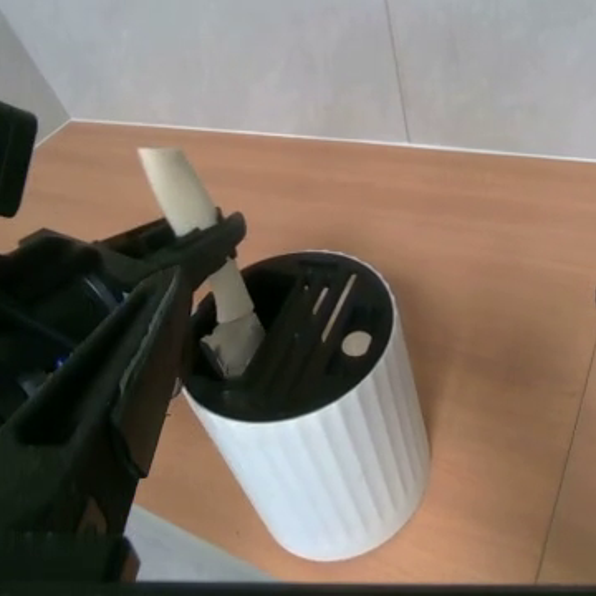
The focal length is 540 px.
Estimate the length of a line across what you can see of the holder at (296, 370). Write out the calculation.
True size ≈ 23.8 cm
Edge pixels: (270, 257), (340, 559)
Size in pixels = √((340 − 270)² + (559 − 257)²) = 310 px
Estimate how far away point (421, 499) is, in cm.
46.9
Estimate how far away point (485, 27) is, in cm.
59.5
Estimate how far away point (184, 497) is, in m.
0.52
